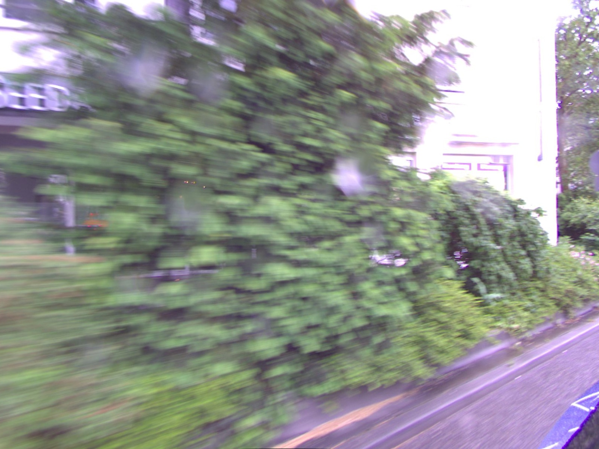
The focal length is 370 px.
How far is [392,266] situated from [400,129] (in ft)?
23.0

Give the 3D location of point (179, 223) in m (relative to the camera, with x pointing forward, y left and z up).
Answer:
(2.16, 0.71, 0.01)

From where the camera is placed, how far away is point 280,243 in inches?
97.4

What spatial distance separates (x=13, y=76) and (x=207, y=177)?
4.78ft

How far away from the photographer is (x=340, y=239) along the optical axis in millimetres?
2641

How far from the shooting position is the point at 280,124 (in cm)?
246

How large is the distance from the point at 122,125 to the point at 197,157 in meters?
0.49

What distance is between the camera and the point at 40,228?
233 centimetres

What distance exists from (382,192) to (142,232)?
1870mm

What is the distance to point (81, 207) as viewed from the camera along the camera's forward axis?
1953 millimetres

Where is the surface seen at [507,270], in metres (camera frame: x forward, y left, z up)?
(4.83, -2.64, -0.56)

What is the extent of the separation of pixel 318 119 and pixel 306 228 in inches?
28.4

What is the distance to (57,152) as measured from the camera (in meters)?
2.06

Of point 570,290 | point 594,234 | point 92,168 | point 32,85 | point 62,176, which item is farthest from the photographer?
point 594,234

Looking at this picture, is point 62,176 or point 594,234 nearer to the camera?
point 62,176

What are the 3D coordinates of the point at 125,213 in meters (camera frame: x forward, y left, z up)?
(2.03, 0.97, 0.06)

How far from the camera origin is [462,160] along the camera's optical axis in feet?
36.4

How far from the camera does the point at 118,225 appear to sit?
1.94 metres

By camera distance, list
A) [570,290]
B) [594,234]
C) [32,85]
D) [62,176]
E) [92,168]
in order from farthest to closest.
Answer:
[594,234] > [570,290] > [32,85] > [62,176] > [92,168]

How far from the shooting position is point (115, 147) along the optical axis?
193 centimetres

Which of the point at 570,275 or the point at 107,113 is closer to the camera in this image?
the point at 107,113

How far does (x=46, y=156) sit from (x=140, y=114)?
69 cm

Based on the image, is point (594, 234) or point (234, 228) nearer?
point (234, 228)
